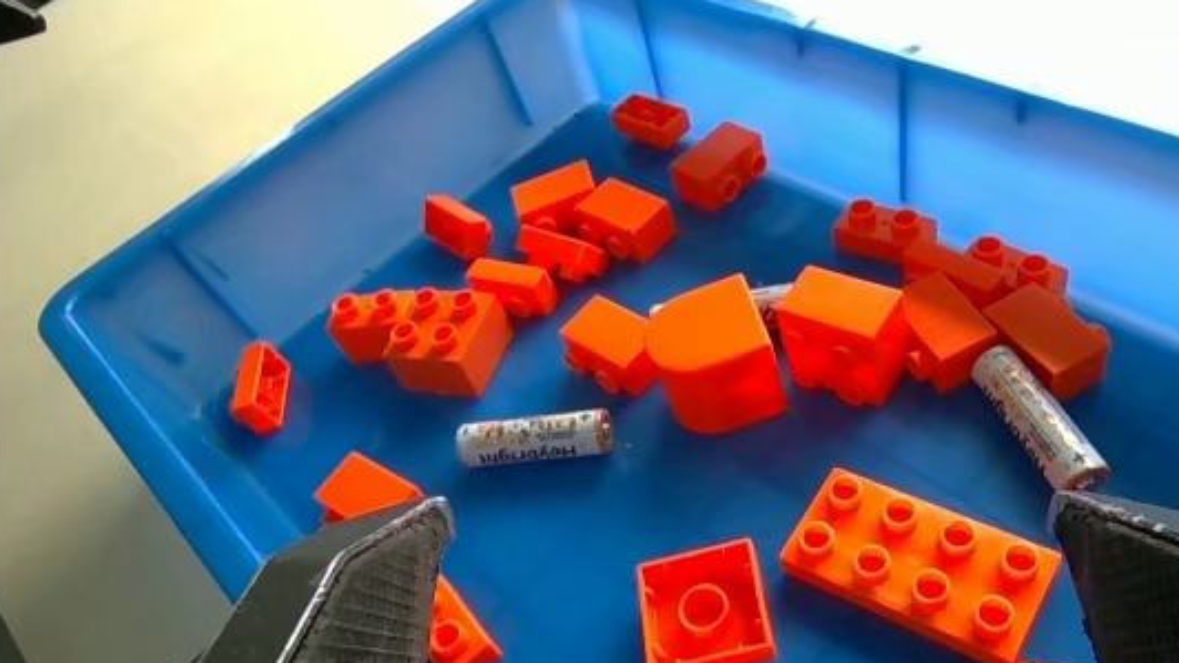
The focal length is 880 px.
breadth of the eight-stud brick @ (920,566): 0.03 m
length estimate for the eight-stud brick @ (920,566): 0.06 m
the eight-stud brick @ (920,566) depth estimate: 0.20 m
